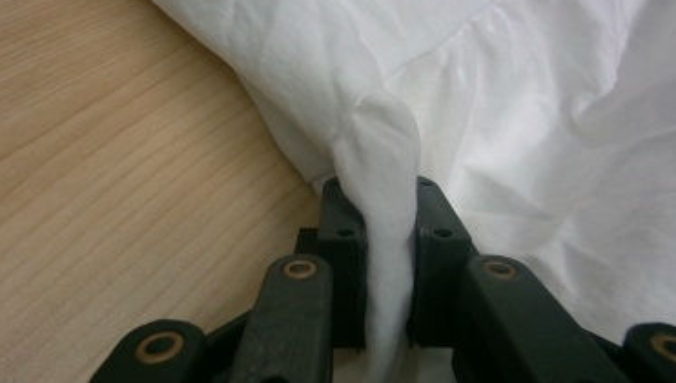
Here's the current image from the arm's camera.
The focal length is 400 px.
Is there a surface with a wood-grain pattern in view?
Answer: Yes, a surface with a wood-grain pattern is in view.
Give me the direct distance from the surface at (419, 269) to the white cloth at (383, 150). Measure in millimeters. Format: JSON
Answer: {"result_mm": 29}
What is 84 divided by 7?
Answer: 12
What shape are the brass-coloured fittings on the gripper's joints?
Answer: They are round, like rings.
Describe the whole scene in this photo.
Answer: A black two-fingered gripper is pinching a fold of white fabric. The rest of the fabric spreads out in wrinkles across the top and right of the view. A light wood-grain surface shows on the left.
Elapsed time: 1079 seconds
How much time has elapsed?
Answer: 1079 seconds
